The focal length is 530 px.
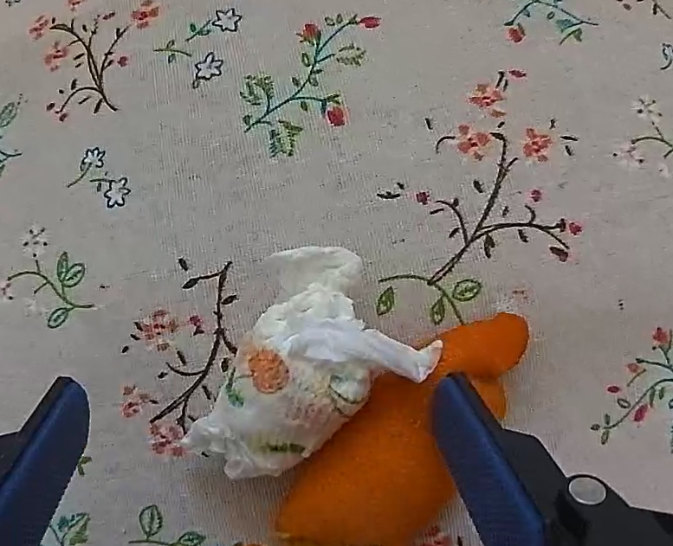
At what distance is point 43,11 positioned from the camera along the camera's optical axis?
16.4 centimetres

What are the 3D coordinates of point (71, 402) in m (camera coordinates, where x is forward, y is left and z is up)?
(0.096, 0.053, -0.027)

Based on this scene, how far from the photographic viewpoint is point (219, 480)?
0.445ft

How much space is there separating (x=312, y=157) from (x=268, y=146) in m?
0.01

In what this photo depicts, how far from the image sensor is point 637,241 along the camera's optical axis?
142 millimetres

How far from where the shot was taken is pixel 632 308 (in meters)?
0.14

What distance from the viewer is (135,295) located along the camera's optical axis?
5.65 inches

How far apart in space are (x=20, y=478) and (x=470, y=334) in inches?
4.06

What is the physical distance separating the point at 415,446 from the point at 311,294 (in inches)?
1.67

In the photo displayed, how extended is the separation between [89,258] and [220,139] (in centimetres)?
5.3

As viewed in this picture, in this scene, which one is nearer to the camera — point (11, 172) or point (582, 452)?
point (582, 452)

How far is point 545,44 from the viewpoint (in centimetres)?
15.3

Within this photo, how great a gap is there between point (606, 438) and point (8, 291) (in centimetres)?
18.7

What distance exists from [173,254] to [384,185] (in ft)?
0.20

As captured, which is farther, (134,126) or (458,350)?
(134,126)

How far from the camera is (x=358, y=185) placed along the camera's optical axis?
0.15 m

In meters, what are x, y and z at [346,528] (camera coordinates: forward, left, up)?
(0.114, -0.004, -0.059)

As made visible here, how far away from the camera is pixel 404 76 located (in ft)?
0.49

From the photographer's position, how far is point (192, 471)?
0.14 m

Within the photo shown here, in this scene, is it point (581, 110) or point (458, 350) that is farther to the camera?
point (581, 110)

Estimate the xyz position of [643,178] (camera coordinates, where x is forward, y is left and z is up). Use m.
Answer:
(0.145, -0.097, 0.028)
